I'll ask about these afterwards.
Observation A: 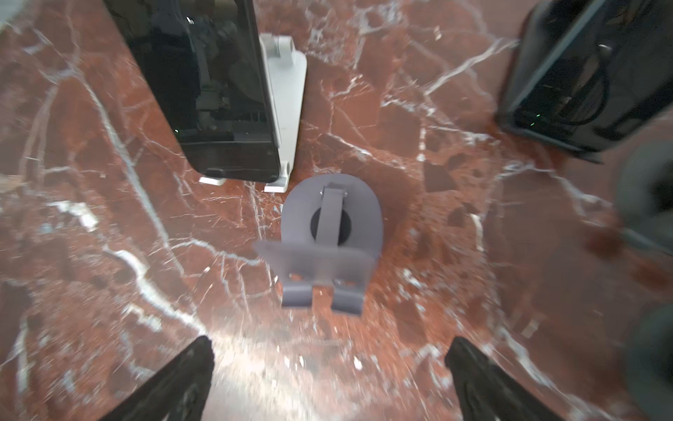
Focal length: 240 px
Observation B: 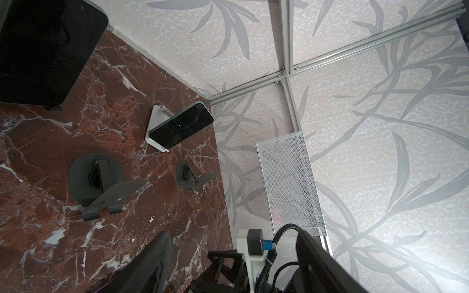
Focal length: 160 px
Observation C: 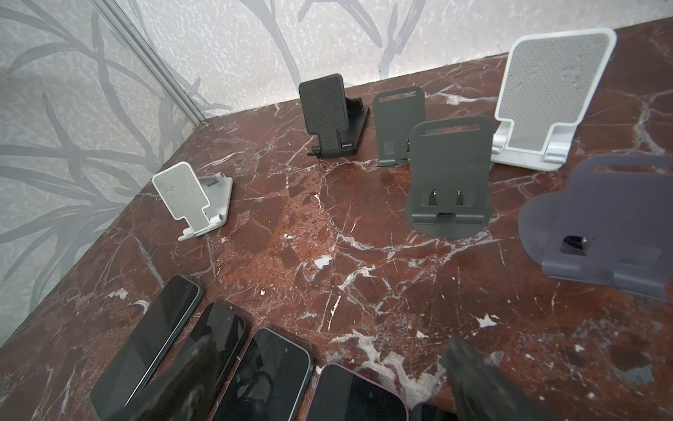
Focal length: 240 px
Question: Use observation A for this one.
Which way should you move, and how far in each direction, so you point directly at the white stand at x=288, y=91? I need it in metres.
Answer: Left: 0.032 metres / up: 0.082 metres

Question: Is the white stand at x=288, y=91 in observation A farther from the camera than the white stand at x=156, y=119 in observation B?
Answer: No

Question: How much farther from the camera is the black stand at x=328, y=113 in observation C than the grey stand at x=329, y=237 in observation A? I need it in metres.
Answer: 0.163 metres

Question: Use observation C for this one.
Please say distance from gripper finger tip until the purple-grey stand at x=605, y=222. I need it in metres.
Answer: 0.185 metres

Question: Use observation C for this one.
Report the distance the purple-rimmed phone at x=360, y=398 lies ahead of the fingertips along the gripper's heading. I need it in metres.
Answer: 0.038 metres

